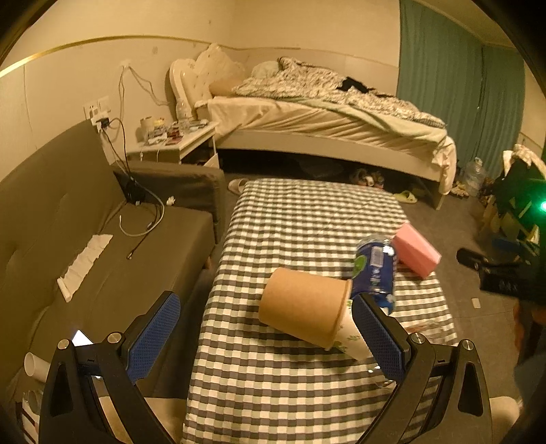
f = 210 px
> When you look at this picture and think about how far things are from the camera, which would you say is nearer, the checked worktop at <307, 218> or the white cup at <351, 336>?
The white cup
> Say which is more distant from the camera: the spot at <351, 72> or the spot at <130, 293>.
The spot at <351, 72>
> Is it the spot at <302, 285> or the spot at <161, 149> that's closer to the camera?
The spot at <302, 285>
